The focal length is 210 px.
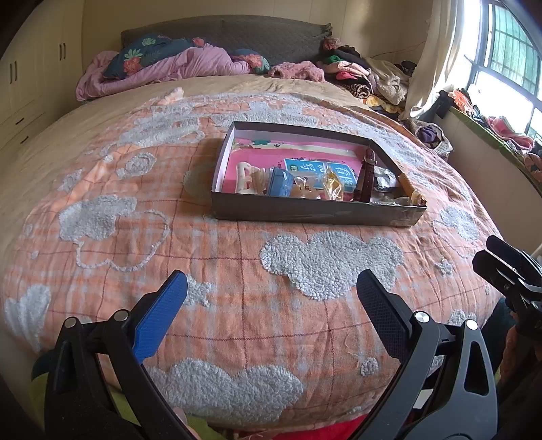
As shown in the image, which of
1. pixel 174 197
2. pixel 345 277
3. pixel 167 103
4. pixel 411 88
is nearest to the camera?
pixel 345 277

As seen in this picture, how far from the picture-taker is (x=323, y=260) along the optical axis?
220 millimetres

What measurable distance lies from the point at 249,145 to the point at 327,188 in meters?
0.198

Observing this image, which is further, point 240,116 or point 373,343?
point 240,116

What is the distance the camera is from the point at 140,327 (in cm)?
5.8

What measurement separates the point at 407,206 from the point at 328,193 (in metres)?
0.118

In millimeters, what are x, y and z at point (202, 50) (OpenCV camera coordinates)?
(-473, -1153, 1056)

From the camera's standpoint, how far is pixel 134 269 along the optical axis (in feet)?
0.588

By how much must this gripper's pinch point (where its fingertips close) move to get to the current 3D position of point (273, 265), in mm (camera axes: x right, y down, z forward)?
(3, 15, 77)

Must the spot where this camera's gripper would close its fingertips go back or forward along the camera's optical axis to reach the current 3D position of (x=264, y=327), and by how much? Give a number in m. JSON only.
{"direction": "forward", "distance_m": 0.032}

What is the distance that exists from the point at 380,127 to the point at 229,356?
77.9cm

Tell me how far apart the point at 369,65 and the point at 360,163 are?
1.791m

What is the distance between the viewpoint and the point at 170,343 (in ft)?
0.459

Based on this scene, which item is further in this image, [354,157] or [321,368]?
[354,157]

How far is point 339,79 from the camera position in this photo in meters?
1.390

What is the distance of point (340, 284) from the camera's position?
0.199m

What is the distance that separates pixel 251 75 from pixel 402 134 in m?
1.081

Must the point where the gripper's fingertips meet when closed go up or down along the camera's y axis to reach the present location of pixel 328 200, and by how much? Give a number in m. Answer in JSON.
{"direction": "up", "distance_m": 0.052}

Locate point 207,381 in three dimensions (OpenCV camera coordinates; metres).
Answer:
(-0.052, 0.137, 0.127)

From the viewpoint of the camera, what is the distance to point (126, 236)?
200 millimetres

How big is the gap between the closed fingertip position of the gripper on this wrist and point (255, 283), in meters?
0.071

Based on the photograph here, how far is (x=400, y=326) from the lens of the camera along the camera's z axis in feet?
0.198

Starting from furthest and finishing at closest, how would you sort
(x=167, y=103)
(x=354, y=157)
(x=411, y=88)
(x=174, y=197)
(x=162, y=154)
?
(x=411, y=88), (x=167, y=103), (x=354, y=157), (x=162, y=154), (x=174, y=197)

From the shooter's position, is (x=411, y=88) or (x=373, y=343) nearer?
(x=373, y=343)

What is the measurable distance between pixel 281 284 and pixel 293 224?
0.255 ft

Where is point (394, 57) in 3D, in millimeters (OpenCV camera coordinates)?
(1322, -1692, 1425)

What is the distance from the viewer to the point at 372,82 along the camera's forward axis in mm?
1341
